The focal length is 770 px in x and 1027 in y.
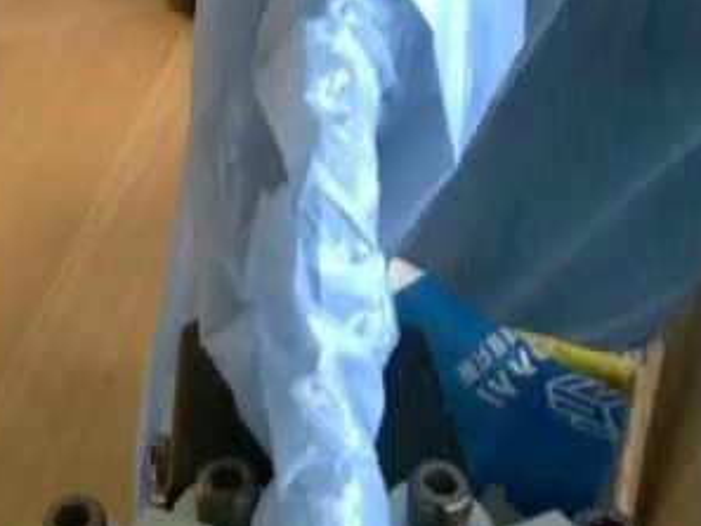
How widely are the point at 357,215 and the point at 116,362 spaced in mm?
365

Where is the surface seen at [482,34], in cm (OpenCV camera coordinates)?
(2.0, -2.6, 12.2)

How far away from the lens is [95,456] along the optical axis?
411 millimetres

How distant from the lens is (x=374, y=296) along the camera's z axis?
10.3 centimetres

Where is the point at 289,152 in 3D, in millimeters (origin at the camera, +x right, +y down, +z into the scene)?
(-8, -11, 100)

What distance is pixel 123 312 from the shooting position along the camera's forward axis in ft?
1.470

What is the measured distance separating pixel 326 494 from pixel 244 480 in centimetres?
1.8

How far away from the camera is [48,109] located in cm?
48.3

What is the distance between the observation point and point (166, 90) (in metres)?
0.515

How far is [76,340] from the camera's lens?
0.432 metres

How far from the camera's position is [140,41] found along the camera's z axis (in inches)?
20.61

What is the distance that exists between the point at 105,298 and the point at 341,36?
375 millimetres

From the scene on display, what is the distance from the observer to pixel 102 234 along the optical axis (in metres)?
0.462

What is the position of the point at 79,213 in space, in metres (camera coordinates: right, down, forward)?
(-0.170, -0.024, 0.462)

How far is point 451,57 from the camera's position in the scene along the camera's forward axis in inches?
4.49
